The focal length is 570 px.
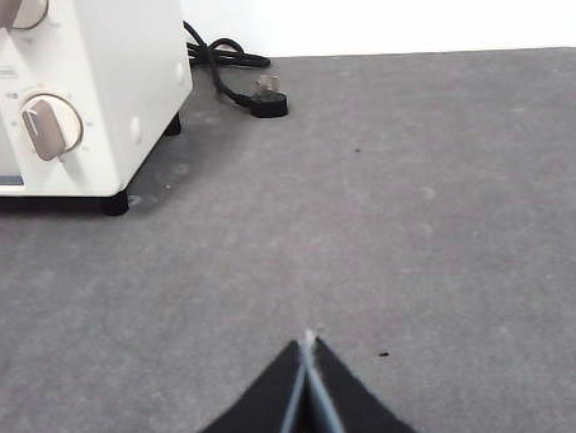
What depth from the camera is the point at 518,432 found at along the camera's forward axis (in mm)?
243

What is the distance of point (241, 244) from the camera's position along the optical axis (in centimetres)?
37.9

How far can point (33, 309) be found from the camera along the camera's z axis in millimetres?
330

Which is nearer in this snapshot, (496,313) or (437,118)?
(496,313)

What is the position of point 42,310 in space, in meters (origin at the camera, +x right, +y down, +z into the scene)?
(-0.139, 0.053, 0.329)

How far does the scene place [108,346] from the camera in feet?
0.989

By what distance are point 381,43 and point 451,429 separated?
1.890ft

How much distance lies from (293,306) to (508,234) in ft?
0.515

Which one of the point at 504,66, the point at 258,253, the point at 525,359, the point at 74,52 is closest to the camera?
the point at 525,359

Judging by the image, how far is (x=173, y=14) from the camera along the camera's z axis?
0.486 meters

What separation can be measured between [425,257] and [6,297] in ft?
0.827

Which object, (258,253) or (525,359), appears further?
(258,253)

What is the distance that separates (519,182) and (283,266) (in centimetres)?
20.5

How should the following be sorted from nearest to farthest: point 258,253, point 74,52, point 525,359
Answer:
point 525,359, point 74,52, point 258,253

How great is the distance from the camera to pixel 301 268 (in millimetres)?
352

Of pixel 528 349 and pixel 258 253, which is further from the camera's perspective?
pixel 258 253

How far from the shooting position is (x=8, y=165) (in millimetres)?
383

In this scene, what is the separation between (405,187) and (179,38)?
0.235 meters

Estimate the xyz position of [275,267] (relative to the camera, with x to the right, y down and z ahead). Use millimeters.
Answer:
(-7, 32, 355)

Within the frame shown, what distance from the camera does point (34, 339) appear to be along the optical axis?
30.9 cm

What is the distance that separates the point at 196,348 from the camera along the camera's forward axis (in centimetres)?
29.7

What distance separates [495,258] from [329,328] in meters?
0.122

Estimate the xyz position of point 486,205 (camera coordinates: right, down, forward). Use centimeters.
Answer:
(14.3, -0.8, 40.7)
